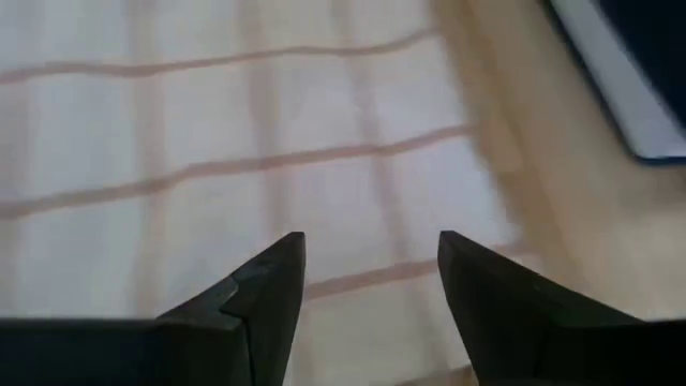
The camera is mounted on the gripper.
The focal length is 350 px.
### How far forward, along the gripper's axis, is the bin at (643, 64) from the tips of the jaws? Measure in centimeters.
Approx. 12.9 centimeters.

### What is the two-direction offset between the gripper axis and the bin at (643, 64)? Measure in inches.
Right 6.8 inches, then up 2.2 inches.

